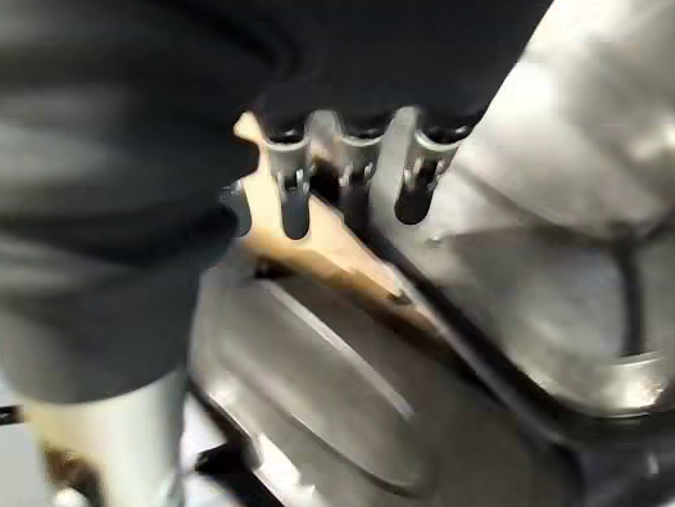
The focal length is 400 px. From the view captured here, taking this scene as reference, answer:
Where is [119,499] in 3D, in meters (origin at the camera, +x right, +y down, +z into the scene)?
(-0.042, 0.047, 0.074)

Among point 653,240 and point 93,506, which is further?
point 653,240

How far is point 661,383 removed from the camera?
0.125 m

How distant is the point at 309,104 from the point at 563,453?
142mm

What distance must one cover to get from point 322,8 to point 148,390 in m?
0.066

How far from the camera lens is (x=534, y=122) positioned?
144 millimetres

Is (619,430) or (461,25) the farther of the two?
(619,430)

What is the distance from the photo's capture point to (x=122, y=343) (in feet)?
0.200

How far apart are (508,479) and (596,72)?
5.69 inches

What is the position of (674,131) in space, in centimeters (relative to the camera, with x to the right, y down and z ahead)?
(10.0, -3.6, 12.5)

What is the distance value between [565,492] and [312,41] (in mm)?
162

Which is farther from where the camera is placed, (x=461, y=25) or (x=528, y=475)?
(x=528, y=475)

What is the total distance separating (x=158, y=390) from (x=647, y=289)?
140 millimetres

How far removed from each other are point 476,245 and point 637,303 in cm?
5.2

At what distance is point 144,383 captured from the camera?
0.218 ft

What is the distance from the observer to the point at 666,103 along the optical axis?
12.6 cm

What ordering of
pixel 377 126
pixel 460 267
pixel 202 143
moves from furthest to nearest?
pixel 460 267 → pixel 377 126 → pixel 202 143

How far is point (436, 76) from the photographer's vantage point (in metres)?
0.082

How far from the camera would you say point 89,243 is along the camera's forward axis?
0.053 metres

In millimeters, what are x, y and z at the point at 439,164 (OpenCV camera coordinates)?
(31, -26, 126)

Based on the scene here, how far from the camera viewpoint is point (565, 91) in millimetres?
139

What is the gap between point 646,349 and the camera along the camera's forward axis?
127 mm

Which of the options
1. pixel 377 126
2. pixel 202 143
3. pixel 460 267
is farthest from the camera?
pixel 460 267
